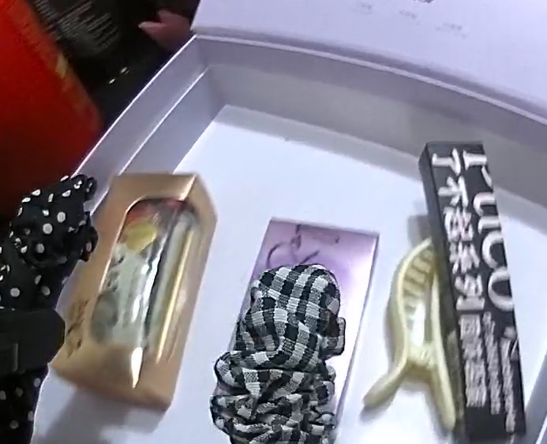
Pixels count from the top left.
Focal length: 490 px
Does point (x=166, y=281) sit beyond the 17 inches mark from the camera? No
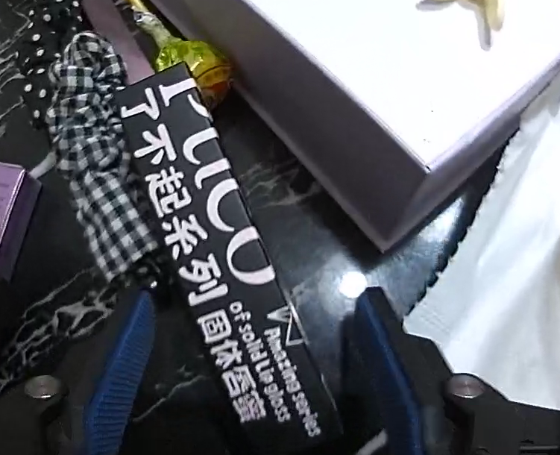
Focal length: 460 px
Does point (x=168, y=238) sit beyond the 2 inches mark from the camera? Yes
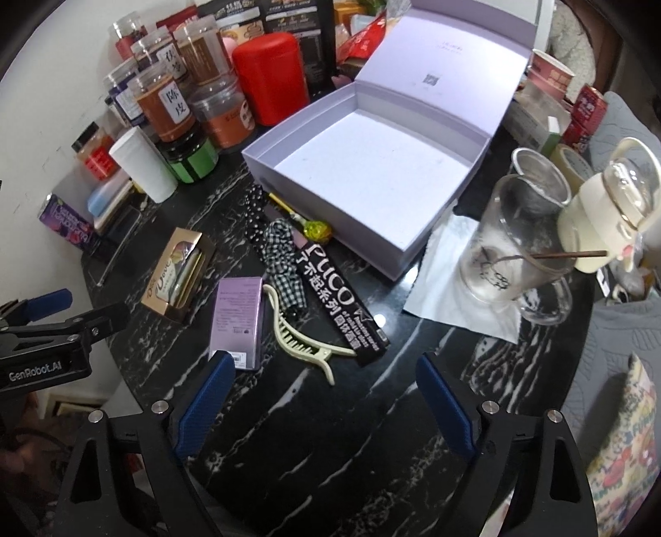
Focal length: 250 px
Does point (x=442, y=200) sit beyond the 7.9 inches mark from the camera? Yes
